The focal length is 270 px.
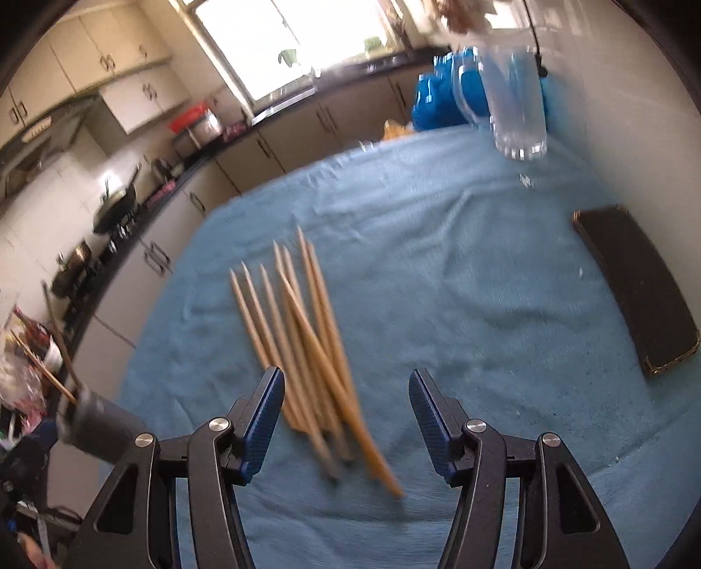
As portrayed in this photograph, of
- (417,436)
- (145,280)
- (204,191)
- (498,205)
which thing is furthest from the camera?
(204,191)

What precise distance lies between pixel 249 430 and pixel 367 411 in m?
0.107

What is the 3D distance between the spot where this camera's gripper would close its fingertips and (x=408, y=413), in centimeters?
5.6

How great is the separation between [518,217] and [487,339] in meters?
0.132

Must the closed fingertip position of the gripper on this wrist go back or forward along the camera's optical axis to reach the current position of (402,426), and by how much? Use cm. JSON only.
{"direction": "forward", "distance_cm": 2.1}

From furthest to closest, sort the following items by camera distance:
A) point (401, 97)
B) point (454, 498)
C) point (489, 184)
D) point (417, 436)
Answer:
point (401, 97) → point (489, 184) → point (417, 436) → point (454, 498)

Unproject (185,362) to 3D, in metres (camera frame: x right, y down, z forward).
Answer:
(-0.187, 0.071, 0.270)

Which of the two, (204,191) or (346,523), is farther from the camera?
(204,191)

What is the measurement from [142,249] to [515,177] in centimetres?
124.4

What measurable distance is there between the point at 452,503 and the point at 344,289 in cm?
18.8

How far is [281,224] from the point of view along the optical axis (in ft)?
1.185

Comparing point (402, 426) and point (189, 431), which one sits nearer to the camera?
point (402, 426)

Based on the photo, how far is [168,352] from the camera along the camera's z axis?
0.976 ft

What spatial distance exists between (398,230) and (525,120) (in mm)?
236

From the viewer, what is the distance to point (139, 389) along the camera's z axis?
0.281 meters

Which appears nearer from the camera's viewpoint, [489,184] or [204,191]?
[489,184]

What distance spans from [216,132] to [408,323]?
169.2cm

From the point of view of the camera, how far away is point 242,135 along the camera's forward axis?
47.59 inches

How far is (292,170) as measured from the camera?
1392mm

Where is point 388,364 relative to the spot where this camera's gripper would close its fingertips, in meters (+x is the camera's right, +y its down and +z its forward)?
(0.028, 0.006, 0.051)

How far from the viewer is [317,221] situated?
0.326 meters

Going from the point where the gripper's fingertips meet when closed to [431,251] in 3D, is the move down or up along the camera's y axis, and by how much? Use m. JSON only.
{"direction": "up", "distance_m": 0.081}

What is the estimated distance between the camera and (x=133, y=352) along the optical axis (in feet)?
1.130

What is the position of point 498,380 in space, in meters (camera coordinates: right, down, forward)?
(0.094, 0.048, 0.142)

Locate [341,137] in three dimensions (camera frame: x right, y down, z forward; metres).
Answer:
(-0.019, -0.851, 1.203)

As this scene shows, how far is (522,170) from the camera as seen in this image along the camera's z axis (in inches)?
9.44

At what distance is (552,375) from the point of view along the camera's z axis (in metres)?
0.126
